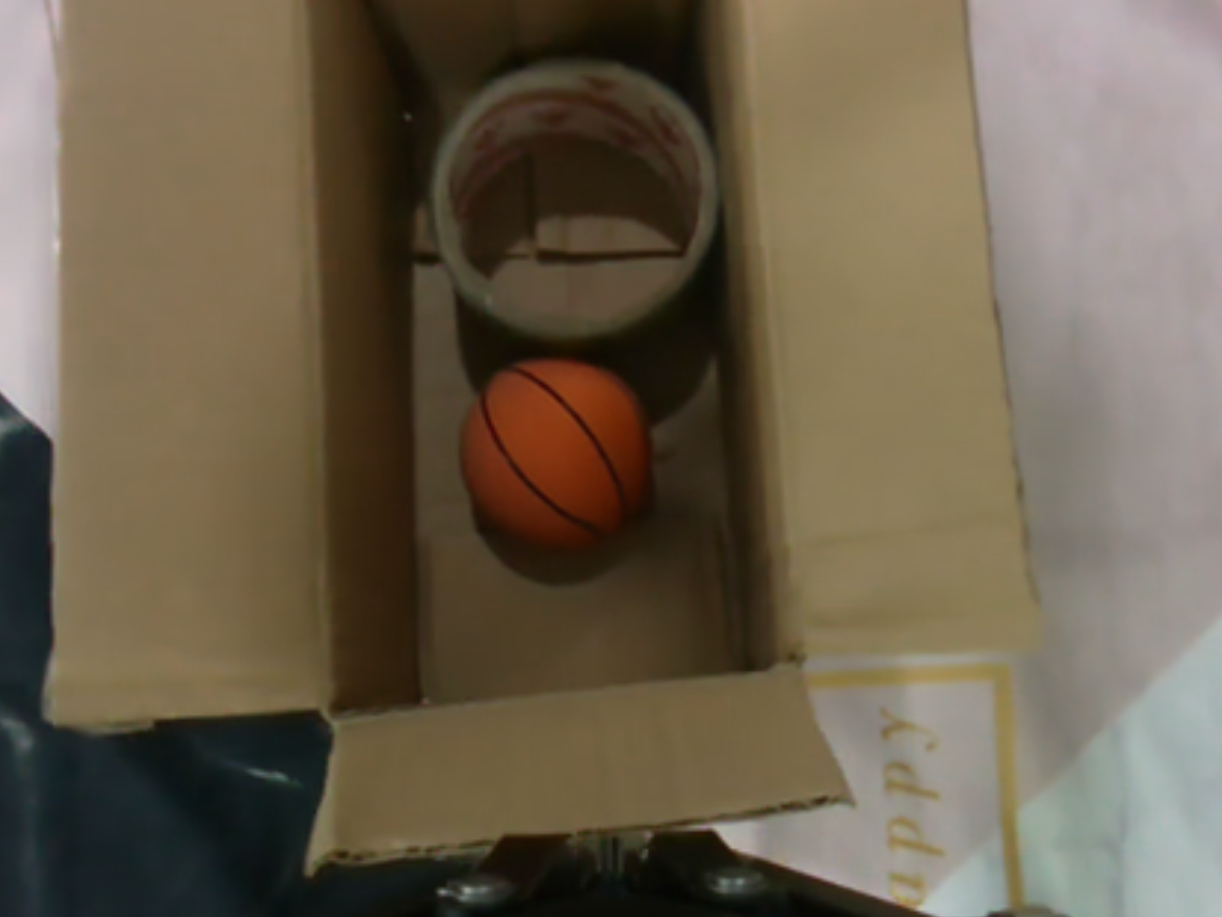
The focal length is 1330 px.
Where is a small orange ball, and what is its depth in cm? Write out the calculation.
Pixel: (554, 433)
Endpoints: (463, 455), (649, 455)
Size in the image = 649 - 463 = 186 px
Physical size ≈ 5.7 cm
Distance = focal length * physical size / size in the image = 1330 * 5.7 / 186 = 40.8 cm
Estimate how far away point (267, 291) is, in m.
0.303
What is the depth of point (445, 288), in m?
0.456
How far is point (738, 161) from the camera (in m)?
0.333
